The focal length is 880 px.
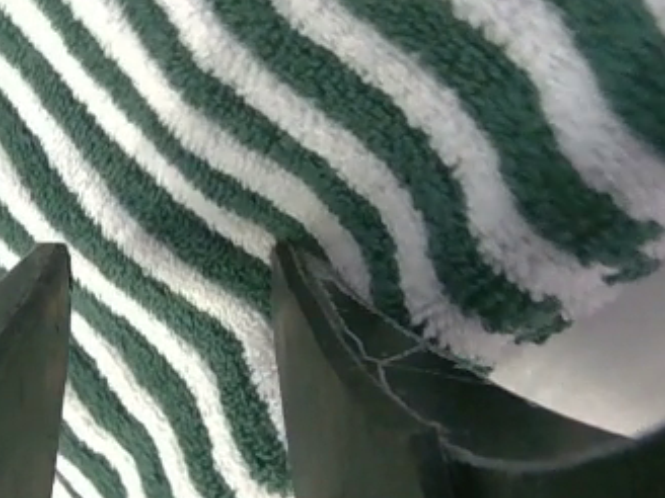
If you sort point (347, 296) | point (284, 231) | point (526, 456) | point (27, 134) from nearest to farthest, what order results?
point (526, 456) → point (347, 296) → point (284, 231) → point (27, 134)

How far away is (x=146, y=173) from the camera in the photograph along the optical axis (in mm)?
156

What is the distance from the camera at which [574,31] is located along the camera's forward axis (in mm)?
108

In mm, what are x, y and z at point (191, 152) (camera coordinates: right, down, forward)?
(-24, -16, 147)

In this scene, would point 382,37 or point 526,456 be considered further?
point 382,37

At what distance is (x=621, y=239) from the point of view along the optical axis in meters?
0.12

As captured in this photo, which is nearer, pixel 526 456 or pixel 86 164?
pixel 526 456

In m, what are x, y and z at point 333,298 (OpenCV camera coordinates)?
(0.000, 0.006, 0.117)

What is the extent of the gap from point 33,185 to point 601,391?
0.11 m

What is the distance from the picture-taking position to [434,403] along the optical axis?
84 mm

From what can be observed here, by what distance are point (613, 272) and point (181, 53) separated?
71 millimetres

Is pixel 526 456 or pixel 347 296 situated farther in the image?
pixel 347 296

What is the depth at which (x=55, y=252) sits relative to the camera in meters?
0.13

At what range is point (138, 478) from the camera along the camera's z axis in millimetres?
192

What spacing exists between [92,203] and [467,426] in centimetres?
10.8

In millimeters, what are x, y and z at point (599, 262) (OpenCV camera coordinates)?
(33, 1, 120)

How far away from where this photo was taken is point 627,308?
0.13 m

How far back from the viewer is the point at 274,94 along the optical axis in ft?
0.44

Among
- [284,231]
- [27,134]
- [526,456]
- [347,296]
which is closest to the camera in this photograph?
[526,456]

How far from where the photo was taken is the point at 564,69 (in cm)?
11.0

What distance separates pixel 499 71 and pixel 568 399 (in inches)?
2.03

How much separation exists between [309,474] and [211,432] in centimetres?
6.2
